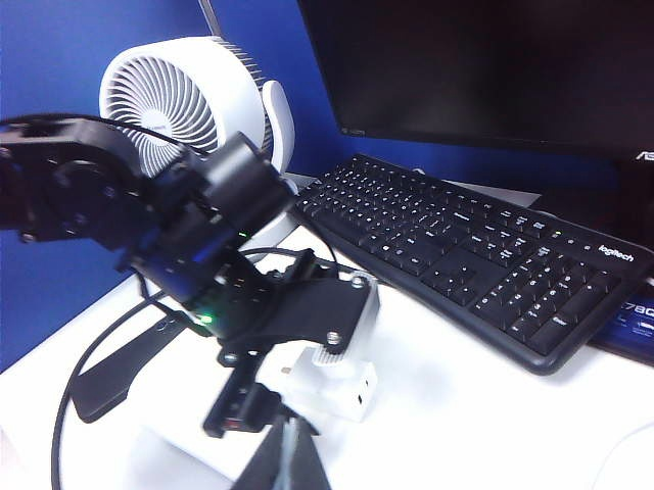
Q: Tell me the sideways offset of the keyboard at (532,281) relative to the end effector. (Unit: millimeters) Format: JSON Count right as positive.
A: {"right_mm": 182}
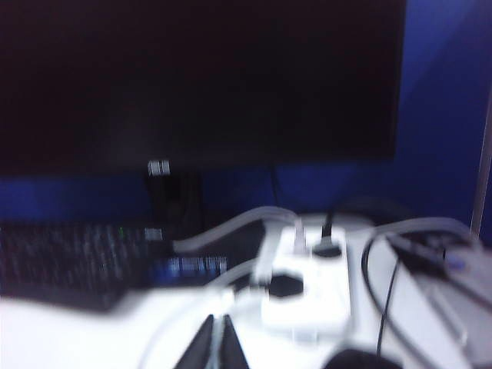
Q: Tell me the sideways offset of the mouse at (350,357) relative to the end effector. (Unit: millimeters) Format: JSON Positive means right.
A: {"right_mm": 88}
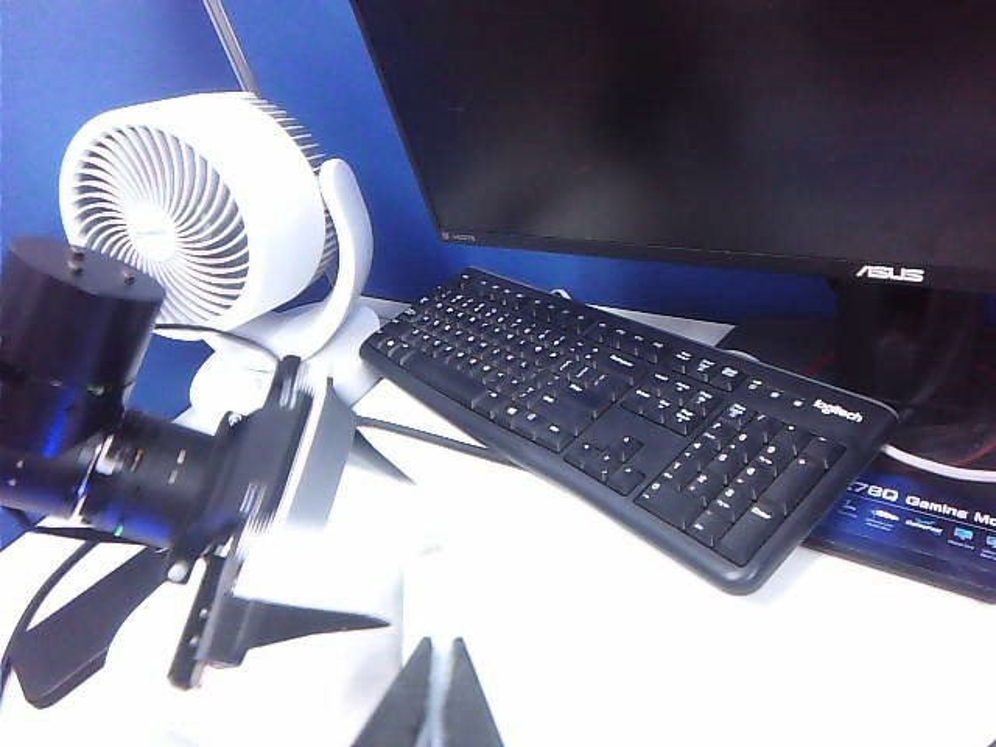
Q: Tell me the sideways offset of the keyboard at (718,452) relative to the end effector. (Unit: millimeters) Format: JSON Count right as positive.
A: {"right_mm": 133}
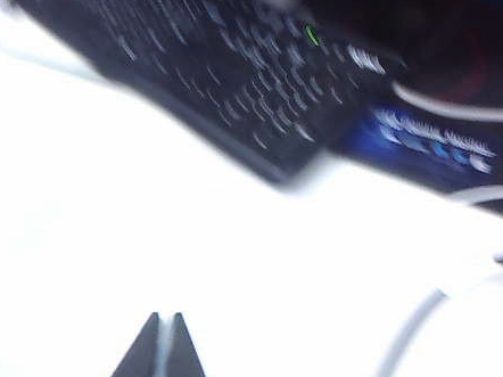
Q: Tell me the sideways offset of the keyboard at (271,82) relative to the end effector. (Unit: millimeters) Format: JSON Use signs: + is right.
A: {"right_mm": 51}
